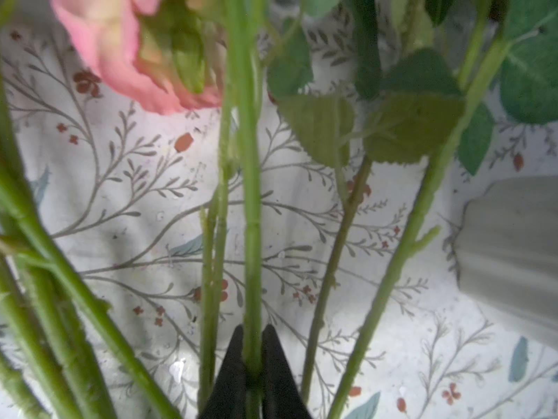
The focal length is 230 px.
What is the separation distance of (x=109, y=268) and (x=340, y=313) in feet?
0.387

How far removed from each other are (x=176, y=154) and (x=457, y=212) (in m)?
0.160

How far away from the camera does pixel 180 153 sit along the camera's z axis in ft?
0.350

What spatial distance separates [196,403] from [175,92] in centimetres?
13.4

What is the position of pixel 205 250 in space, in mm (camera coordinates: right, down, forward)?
(-36, 19, 112)

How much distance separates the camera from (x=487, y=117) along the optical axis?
0.115m

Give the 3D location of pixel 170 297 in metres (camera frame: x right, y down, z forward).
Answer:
(-0.053, 0.040, 0.108)

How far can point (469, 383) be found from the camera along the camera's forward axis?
15.5cm

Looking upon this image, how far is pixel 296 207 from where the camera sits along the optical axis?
123 millimetres

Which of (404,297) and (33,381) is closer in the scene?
(33,381)

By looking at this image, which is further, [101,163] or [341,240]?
[341,240]

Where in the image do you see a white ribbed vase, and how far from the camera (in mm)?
(530, 254), 119 mm

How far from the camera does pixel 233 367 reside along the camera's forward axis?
0.067m

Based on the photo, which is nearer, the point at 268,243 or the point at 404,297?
the point at 268,243

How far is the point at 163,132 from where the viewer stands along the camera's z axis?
0.104 meters

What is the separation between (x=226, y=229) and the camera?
0.114 meters

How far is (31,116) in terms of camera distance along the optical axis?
9.0 centimetres

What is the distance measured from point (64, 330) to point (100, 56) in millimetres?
83
